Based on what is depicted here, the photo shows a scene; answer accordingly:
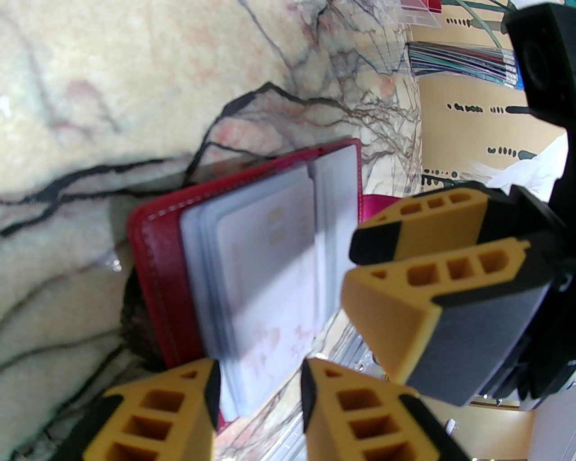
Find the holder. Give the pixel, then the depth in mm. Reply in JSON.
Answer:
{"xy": [153, 270], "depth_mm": 68}

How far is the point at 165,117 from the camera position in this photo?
7.3 centimetres

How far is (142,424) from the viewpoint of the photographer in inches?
2.20

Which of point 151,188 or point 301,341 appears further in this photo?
point 301,341

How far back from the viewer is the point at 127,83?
0.201 feet

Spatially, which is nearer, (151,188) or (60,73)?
(60,73)

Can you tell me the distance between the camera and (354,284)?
9.2cm

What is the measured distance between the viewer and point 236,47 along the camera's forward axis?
0.09 m

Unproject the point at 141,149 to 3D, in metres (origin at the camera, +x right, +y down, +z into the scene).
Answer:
(-0.030, -0.018, 0.068)

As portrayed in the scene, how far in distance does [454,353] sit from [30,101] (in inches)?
4.84

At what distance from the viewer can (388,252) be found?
11.6 centimetres

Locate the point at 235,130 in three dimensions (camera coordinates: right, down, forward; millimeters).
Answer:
(-8, -30, 95)

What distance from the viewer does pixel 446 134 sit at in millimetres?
511

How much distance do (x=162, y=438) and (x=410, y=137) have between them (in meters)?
0.44

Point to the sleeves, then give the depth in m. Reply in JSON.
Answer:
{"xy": [270, 278], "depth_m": 0.104}

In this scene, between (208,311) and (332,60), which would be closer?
(208,311)

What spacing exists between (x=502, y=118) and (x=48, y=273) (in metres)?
0.69

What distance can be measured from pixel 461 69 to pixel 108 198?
0.49m

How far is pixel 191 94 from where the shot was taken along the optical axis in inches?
3.06
